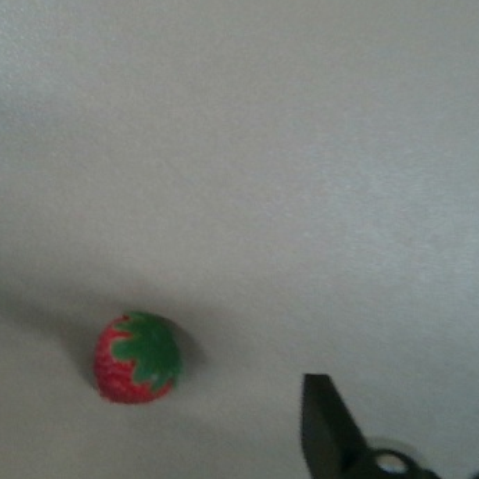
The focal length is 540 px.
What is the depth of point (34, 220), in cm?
19.9
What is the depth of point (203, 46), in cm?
19.8
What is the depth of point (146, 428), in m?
0.205
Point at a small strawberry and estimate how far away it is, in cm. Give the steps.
Position in the image: (138, 357)
Edges: (138, 311), (138, 403)
Size in the image = 403 − 311 = 92 px
Actual size ≈ 3.1 cm
Distance from the camera = focal length × actual size ÷ size in the image = 540 × 3.1 ÷ 92 = 18.2 cm
